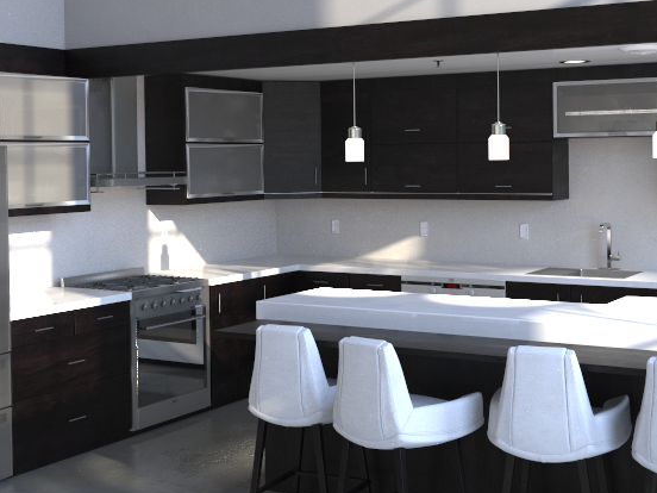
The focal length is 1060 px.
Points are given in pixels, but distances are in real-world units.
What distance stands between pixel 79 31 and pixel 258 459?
128 inches

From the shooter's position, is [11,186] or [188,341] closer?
[11,186]

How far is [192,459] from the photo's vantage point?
6061mm

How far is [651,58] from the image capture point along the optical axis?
21.4 ft

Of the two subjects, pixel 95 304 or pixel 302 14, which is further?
pixel 95 304

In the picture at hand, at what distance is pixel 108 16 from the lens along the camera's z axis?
658 centimetres

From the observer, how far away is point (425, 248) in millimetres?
8130

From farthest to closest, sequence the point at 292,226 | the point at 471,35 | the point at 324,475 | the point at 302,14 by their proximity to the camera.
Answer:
the point at 292,226
the point at 302,14
the point at 471,35
the point at 324,475

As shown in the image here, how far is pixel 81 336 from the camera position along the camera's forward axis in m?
6.14

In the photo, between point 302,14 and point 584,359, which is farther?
point 302,14

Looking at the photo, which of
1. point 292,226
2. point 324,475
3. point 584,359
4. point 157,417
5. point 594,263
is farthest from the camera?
point 292,226

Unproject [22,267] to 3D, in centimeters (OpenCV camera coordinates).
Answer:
(-188, 12, 661)

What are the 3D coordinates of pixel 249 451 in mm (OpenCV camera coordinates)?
(-451, 1175, 6178)

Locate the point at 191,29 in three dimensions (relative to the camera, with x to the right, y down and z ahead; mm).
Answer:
(-815, -1289, 6238)

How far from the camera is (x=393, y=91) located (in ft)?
25.6

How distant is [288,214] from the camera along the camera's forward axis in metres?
8.79

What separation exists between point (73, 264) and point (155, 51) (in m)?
1.55

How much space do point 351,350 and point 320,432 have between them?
0.54 m

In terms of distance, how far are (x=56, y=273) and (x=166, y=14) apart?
1.81 metres

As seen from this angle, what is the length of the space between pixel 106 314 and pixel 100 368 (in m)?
0.31

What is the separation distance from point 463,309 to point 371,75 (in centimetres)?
312

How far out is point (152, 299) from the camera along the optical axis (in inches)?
261

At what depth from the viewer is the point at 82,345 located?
20.2 feet
